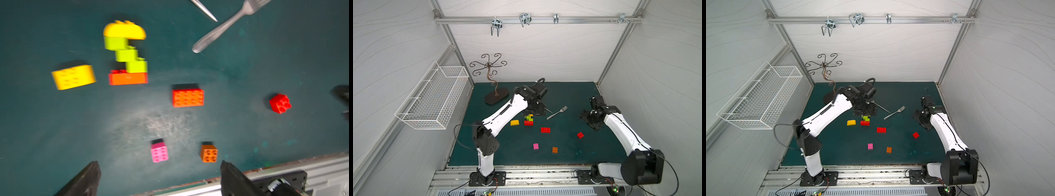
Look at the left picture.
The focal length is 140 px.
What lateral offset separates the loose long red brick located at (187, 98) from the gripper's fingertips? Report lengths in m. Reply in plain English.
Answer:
Relative to the jaws, the side-to-side position of the loose long red brick located at (187, 98) is 0.056 m right.
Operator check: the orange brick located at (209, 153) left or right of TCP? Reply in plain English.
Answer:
Relative to the end effector, the orange brick located at (209, 153) falls on the right.
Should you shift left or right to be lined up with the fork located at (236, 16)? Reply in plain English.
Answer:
To grasp the fork located at (236, 16), the jaws have to slide right.
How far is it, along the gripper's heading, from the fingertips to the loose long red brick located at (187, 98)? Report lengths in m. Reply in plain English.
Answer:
The approach depth from the fingertips to the loose long red brick located at (187, 98) is about 0.192 m.
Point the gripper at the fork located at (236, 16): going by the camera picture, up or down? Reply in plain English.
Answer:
In the camera picture, the jaws need to travel toward the fork located at (236, 16) by going up.
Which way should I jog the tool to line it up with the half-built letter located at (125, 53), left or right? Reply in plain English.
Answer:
To reach the half-built letter located at (125, 53), the hand has to go left.
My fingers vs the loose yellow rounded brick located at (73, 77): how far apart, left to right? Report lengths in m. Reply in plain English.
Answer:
Measured sideways from the fingers, the position of the loose yellow rounded brick located at (73, 77) is 0.157 m left.
